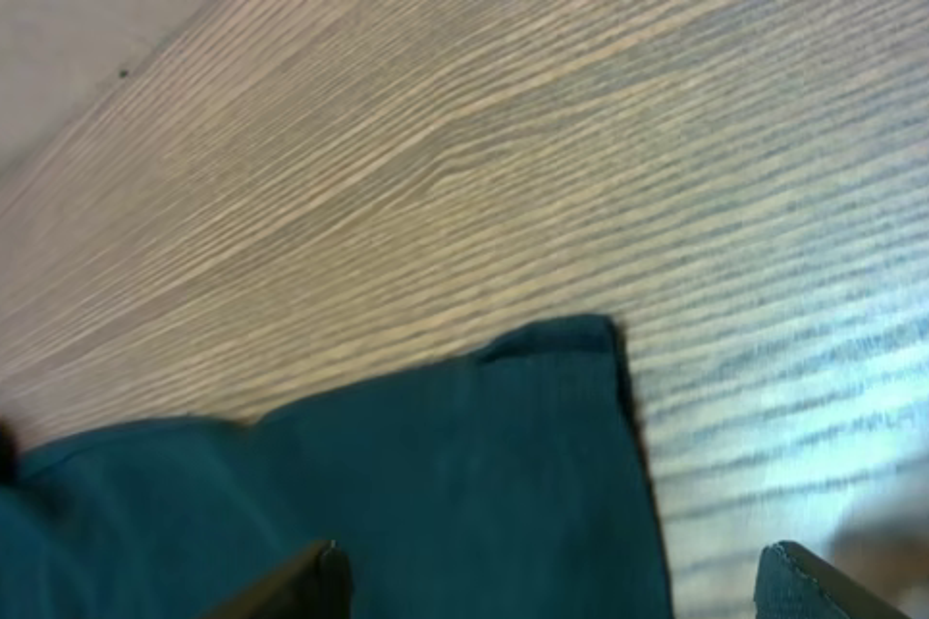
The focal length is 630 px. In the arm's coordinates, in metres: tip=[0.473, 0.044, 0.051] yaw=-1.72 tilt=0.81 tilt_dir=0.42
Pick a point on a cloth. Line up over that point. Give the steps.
Cloth: at (455, 465)
Spot straight below the gripper: (676, 546)
Error right in the picture ≈ -0.067 m
Error up in the picture ≈ 0.019 m
Picture right, in the arm's axes = (cos(yaw), sin(yaw)) = (cos(-1.72), sin(-1.72)) = (-0.149, -0.989)
Picture up, in the arm's axes = (-sin(yaw), cos(yaw)) = (0.989, -0.149)
Move = error right × picture right + error up × picture up = -0.067 × (-0.149, -0.989) + 0.019 × (0.989, -0.149) = (0.029, 0.063) m
Target = tip + move = (0.473, 0.044) + (0.029, 0.063) = (0.502, 0.107) m
Distance to move = √(0.029² + 0.063²) = 0.069 m
Lined up before the move (within 0.02 m)? 0.069 ≥ 0.02, so no
